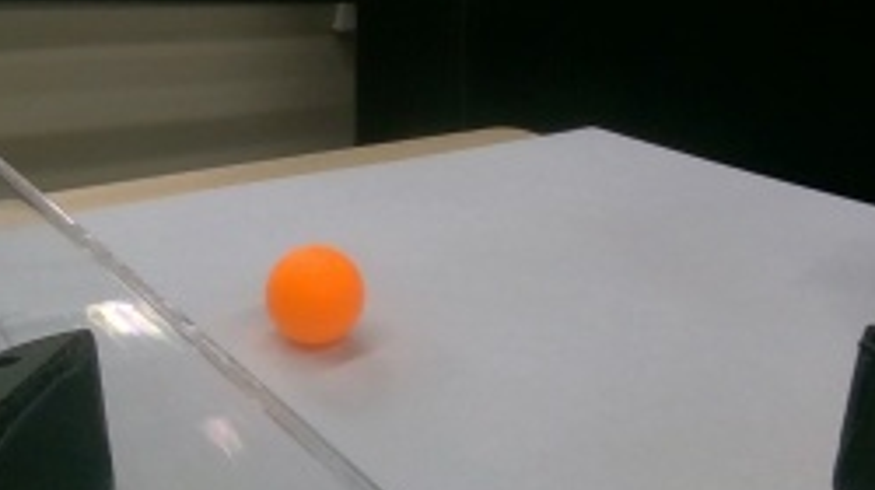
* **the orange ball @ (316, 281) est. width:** 3.7 cm.
